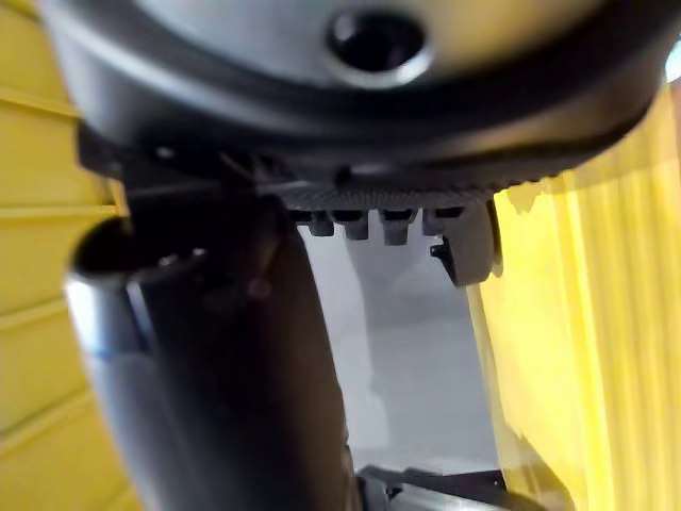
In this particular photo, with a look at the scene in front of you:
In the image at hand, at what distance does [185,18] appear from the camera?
0.071 m

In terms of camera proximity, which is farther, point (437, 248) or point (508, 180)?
point (437, 248)

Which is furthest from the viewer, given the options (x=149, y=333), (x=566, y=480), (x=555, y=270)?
(x=566, y=480)

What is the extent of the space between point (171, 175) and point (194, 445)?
0.174 feet

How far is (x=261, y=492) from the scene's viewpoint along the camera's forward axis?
6.6cm

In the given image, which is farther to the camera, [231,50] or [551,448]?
[551,448]

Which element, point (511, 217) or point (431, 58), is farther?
point (511, 217)

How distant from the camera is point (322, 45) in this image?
0.070m

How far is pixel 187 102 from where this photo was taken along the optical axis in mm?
60

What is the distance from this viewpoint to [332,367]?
68 mm

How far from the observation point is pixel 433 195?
73 mm

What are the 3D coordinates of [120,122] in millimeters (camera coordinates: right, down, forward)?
(-43, -26, 61)

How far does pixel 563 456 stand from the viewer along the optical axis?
11.5 centimetres

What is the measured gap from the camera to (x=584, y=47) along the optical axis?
0.058 m

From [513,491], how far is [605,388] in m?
0.121

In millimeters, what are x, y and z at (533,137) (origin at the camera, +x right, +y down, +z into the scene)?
(35, -23, 61)

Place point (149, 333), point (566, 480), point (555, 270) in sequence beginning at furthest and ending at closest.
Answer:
point (566, 480) → point (555, 270) → point (149, 333)

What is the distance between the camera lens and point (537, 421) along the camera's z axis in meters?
0.119

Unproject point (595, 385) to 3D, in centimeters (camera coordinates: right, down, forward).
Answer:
(6.1, 3.1, 7.9)

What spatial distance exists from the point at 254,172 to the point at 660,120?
0.123 m

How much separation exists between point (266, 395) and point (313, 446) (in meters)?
0.017

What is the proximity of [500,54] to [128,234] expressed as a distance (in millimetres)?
71

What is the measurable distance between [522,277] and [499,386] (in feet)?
0.222
